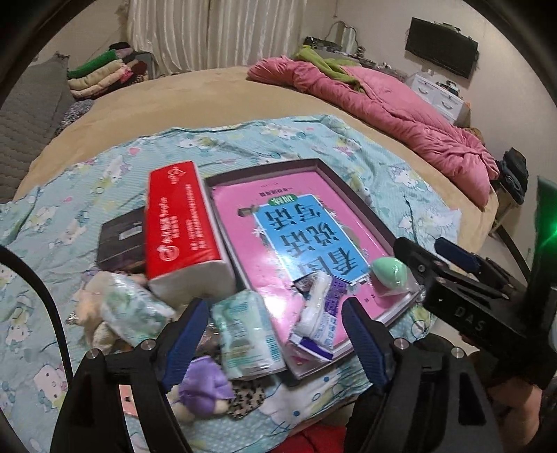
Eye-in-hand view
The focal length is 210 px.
* **depth reading for the tan bed at [208, 83]:** 854mm
* **the point at [380, 319] depth (from camera):** 233mm
* **foreground pick, the point at [419, 142] vs the pale blue cartoon-print cloth at [243, 139]:** The pale blue cartoon-print cloth at [243, 139]
* **distance between the tan bed at [208, 83] and the point at [242, 345]:** 1203mm
* **front-most of the point at [109, 326], the point at [451, 193]:** The point at [109, 326]
